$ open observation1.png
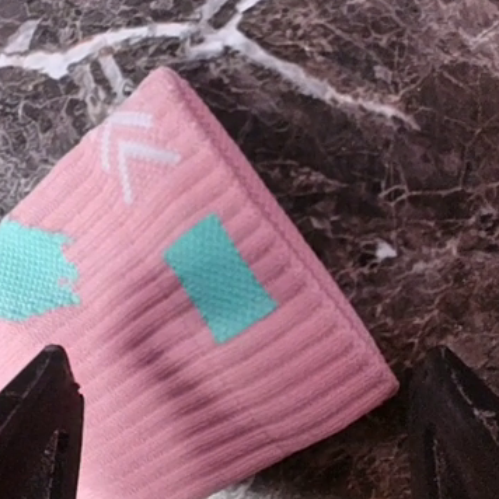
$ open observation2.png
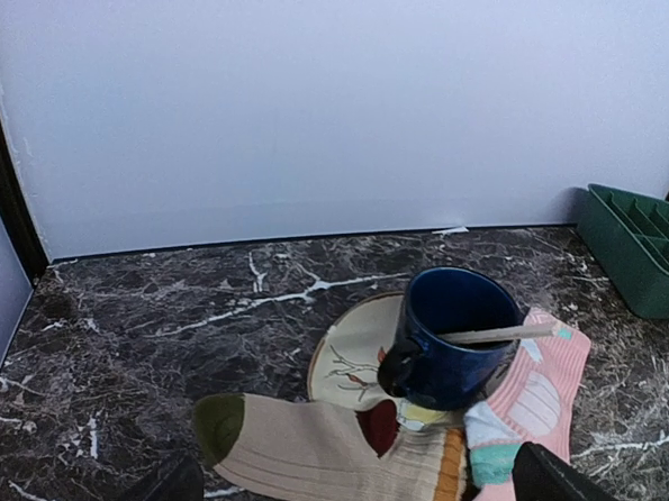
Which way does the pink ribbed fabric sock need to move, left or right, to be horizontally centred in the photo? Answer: left
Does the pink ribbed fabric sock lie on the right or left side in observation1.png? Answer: left
